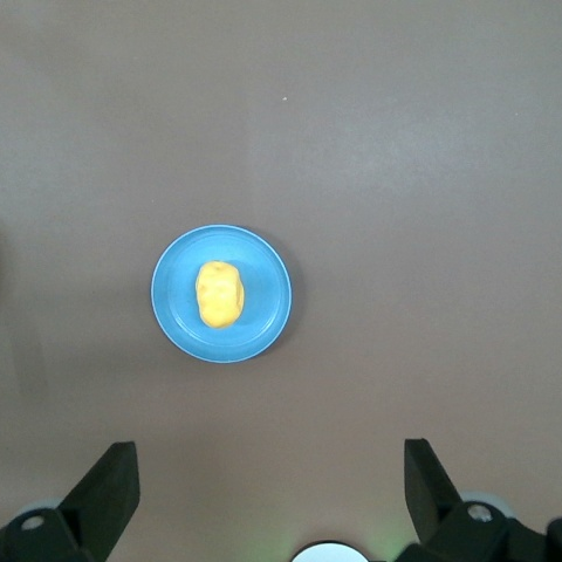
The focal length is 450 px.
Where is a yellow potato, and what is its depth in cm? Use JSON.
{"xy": [219, 286], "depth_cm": 60.2}
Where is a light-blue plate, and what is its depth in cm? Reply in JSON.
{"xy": [217, 242], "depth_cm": 63.8}
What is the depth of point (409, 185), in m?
0.63
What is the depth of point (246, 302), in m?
0.65
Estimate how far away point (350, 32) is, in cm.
59.6
